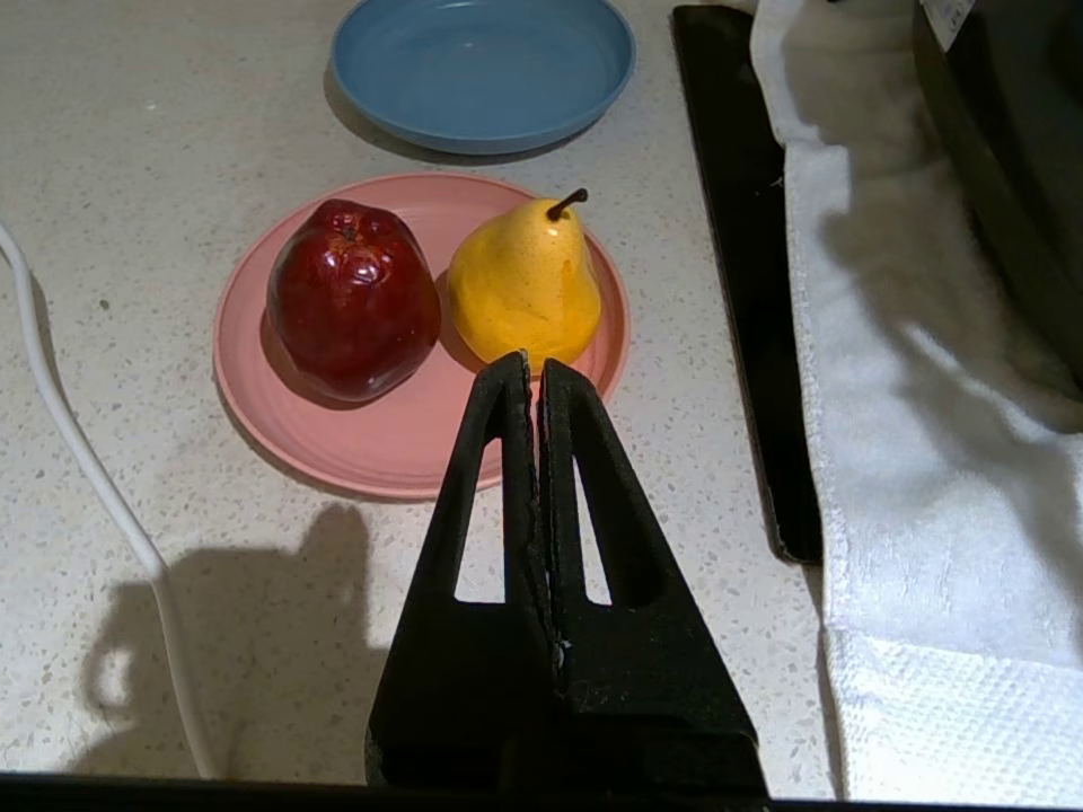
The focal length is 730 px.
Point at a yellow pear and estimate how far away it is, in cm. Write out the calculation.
Position in the image: (525, 283)
Opposite edges: (446, 298), (597, 275)
Size in pixels = sqrt((597 - 446)^2 + (298 - 275)^2) = 153 px
Actual size ≈ 6.1 cm
Depth = focal length * actual size / size in pixels = 730 * 6.1 / 153 = 29.1 cm
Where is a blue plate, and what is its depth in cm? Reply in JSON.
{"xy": [484, 68], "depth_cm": 45.7}
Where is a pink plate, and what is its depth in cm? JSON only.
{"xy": [361, 440], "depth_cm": 30.3}
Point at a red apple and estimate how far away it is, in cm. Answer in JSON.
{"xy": [350, 298], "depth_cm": 26.1}
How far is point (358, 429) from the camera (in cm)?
30.5
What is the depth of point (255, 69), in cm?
45.3
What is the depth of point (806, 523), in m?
0.29
